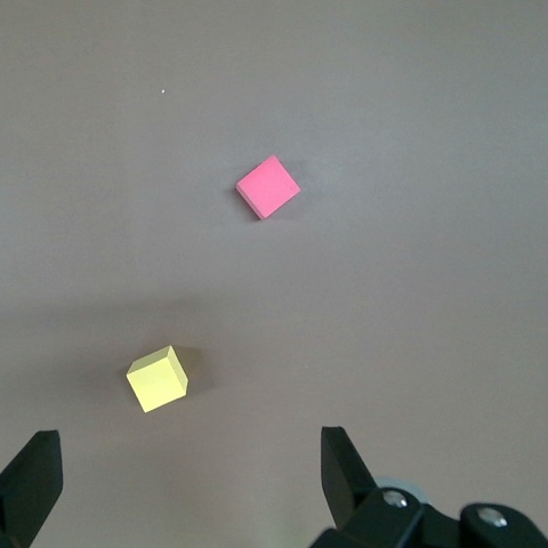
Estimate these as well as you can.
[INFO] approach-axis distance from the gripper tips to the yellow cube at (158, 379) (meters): 0.423
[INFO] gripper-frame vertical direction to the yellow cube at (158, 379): down
